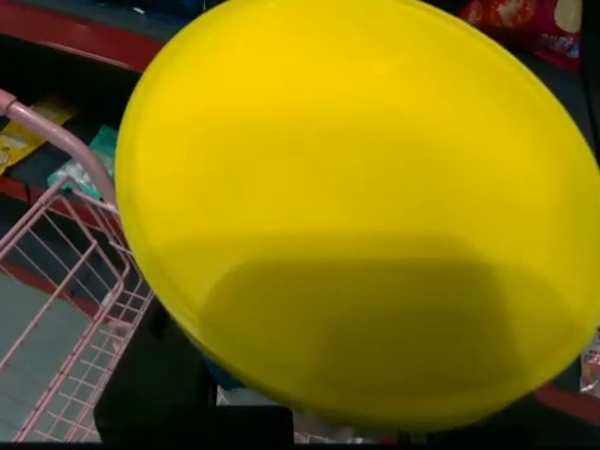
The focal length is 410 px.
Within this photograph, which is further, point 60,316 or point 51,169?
point 60,316

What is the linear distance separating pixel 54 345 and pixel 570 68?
127.8 cm

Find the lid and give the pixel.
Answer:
(365,199)

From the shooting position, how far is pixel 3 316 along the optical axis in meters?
1.128

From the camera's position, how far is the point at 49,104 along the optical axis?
0.942 metres

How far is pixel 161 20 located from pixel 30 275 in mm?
913

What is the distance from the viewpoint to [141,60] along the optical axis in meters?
0.484

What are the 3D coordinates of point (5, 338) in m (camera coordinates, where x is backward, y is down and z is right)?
(-1.094, 0.324, -0.842)

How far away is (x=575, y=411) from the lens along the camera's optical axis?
2.357 ft

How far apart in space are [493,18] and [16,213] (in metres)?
1.276

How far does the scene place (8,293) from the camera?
1.163 meters

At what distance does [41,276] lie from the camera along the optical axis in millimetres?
1071

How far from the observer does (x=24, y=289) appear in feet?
3.861

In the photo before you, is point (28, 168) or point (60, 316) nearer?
point (28, 168)

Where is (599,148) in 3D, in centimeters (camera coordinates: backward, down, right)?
(-44.1, -7.7, 29.9)

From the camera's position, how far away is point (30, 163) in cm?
82.8

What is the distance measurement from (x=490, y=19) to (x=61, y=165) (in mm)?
809
